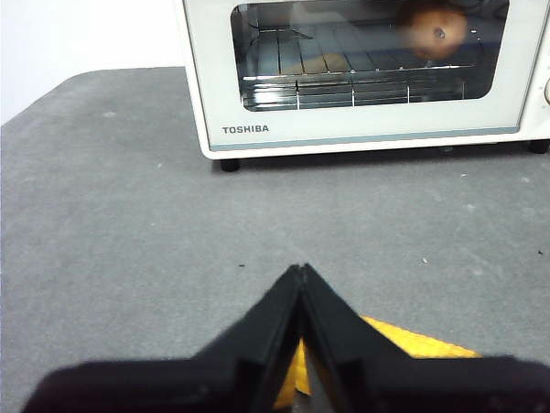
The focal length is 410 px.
fingertip-to-potato at <436, 30> lateral offset:
111 millimetres to the right.
measured fingertip distance to the oven at <366, 132>:
285 millimetres.
the potato at <436, 30> forward separation from the fingertips along the gripper's axis:
261 millimetres.
